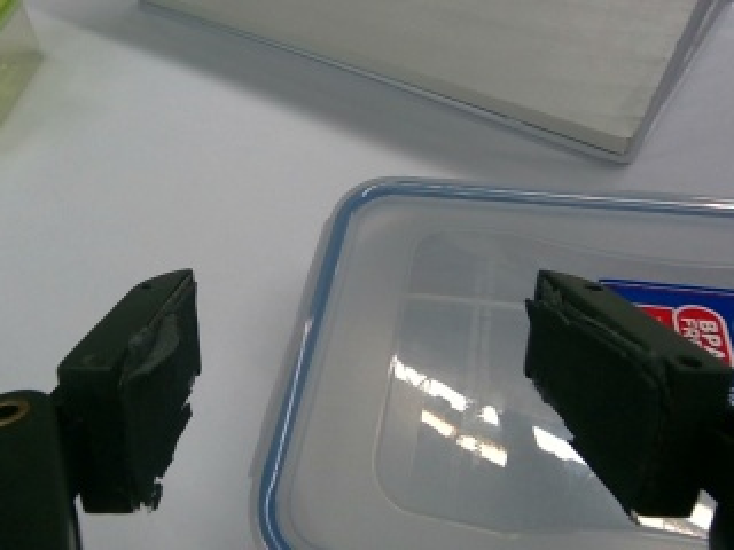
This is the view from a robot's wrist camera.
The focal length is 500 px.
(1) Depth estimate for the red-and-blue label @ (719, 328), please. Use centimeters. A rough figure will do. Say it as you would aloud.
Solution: Thirteen centimetres
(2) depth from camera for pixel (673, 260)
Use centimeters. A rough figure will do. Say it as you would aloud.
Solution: Twenty-three centimetres
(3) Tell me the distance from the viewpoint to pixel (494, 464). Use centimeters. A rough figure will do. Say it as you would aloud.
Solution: Eighteen centimetres
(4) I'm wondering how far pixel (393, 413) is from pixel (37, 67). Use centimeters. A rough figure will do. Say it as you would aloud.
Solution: Thirty-eight centimetres
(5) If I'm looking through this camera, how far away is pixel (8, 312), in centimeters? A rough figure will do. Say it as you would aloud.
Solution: Twenty-four centimetres
